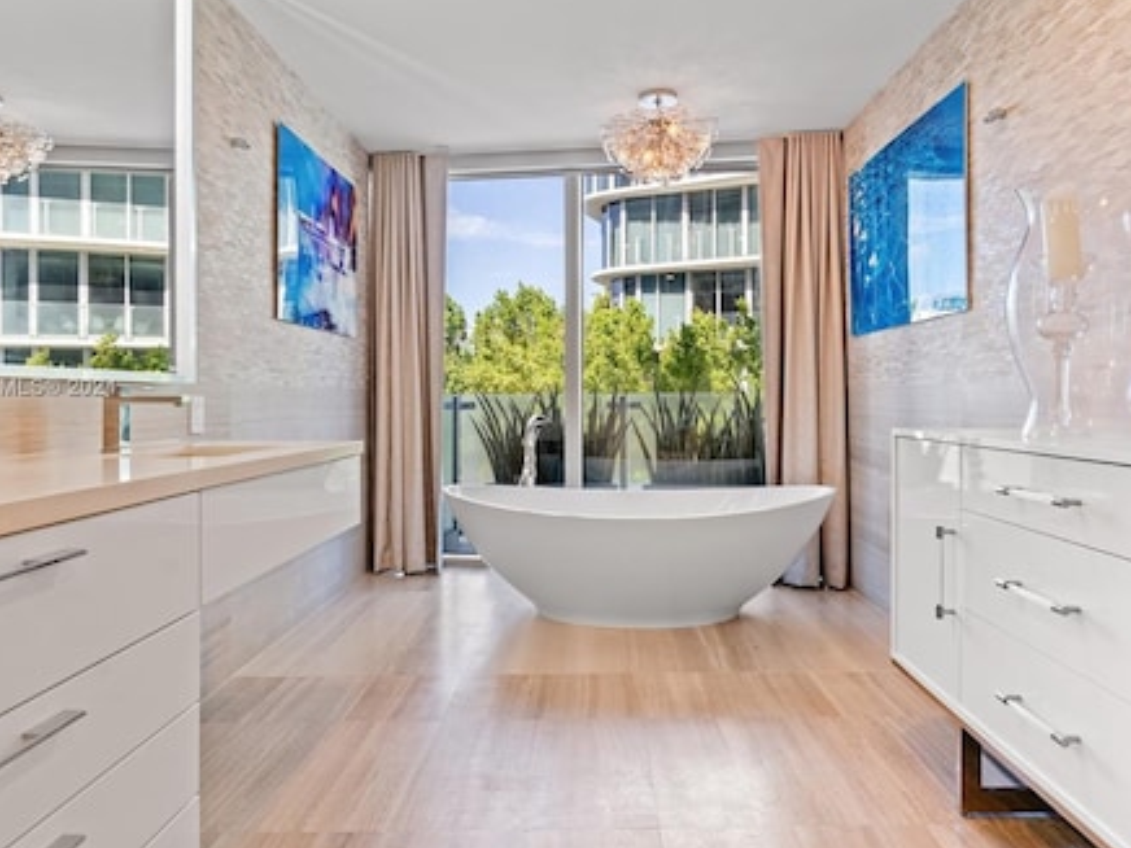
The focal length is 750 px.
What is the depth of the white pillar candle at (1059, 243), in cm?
183.1
